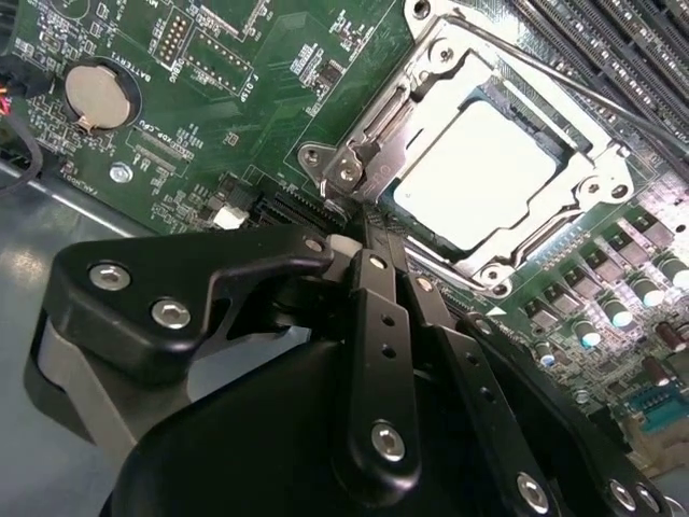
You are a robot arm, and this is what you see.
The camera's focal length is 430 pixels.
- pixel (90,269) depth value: 7 centimetres.
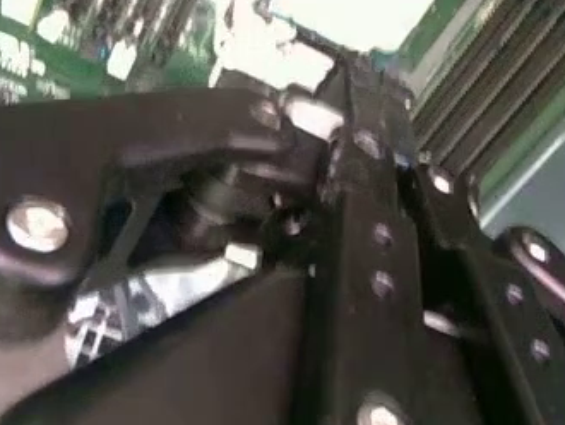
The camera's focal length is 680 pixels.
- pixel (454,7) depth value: 21 centimetres.
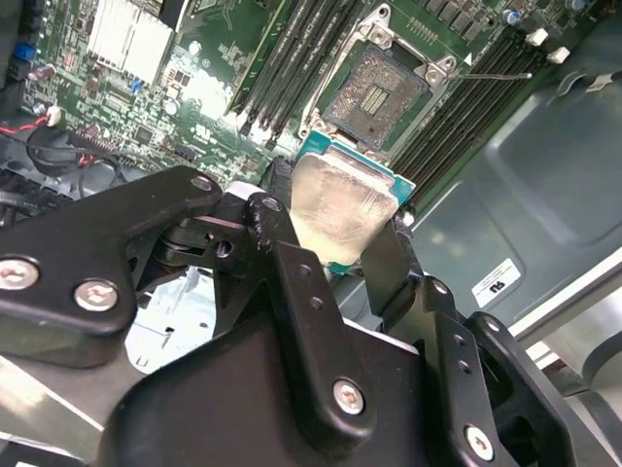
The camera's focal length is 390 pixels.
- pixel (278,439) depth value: 6 centimetres.
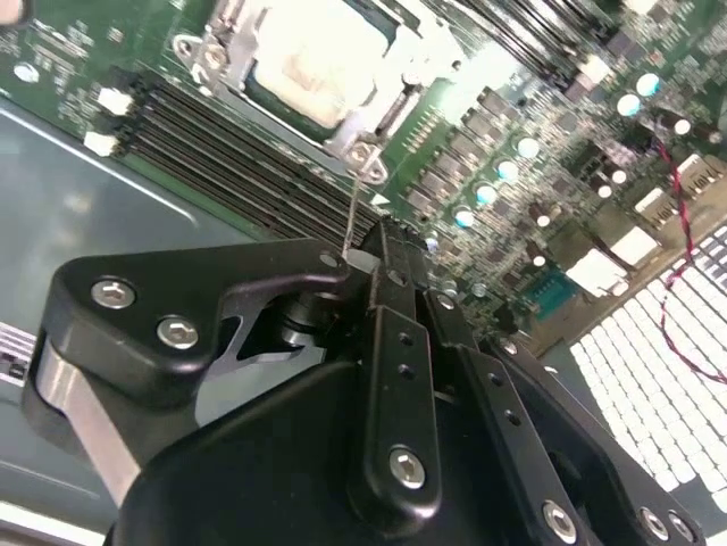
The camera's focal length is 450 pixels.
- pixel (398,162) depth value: 20 centimetres.
